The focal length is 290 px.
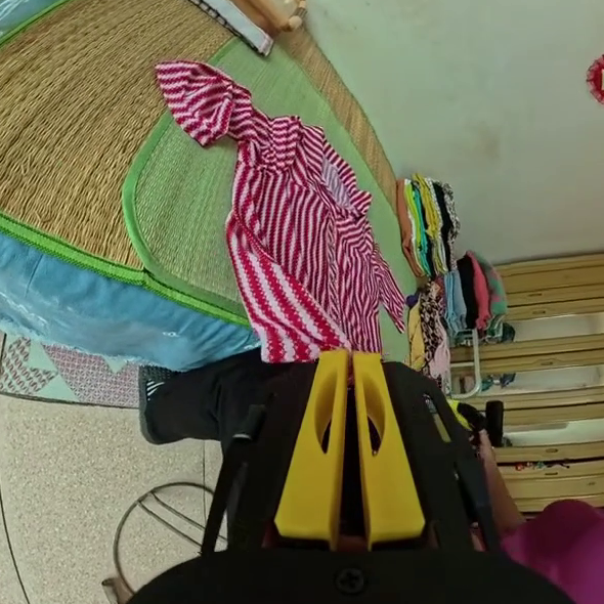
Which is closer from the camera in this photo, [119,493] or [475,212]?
[119,493]

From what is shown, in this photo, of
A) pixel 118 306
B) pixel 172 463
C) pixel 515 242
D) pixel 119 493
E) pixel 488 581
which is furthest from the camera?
pixel 515 242

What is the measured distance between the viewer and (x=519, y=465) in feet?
4.73

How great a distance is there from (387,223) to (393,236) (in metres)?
0.08

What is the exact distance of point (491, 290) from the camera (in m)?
1.63

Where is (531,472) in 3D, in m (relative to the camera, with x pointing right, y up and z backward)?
(1.661, -1.178, -1.368)

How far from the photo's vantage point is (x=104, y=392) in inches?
28.02

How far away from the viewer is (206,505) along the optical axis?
867 millimetres

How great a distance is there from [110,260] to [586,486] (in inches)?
105.59

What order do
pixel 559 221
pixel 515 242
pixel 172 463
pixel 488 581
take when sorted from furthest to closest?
pixel 515 242 > pixel 559 221 > pixel 172 463 > pixel 488 581

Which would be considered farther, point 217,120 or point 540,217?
point 540,217

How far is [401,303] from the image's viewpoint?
3.744 feet

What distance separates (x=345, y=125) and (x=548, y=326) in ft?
6.79

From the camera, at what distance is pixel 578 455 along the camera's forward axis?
1.18m

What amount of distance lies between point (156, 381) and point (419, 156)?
1.53m

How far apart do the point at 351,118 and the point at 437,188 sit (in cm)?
56.4

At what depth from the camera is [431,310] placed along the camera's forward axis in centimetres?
121.1

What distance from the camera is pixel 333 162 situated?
0.78 m

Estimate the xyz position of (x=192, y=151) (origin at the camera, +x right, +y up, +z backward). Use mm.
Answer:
(-165, 226, -393)

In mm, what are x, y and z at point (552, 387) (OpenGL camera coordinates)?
(1885, -560, -1549)

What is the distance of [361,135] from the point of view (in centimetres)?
109.1

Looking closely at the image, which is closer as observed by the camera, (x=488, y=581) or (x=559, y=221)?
(x=488, y=581)

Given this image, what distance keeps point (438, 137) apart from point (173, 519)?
1.94m
